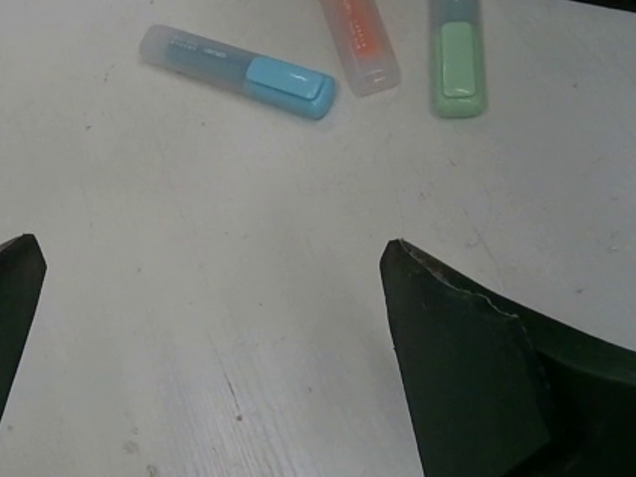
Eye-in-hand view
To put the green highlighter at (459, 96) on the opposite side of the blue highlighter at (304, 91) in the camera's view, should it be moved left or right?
left
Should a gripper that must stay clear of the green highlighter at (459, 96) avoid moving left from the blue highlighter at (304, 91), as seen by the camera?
no
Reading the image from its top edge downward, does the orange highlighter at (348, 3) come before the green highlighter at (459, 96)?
yes
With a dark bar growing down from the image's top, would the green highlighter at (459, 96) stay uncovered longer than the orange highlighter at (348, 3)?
yes
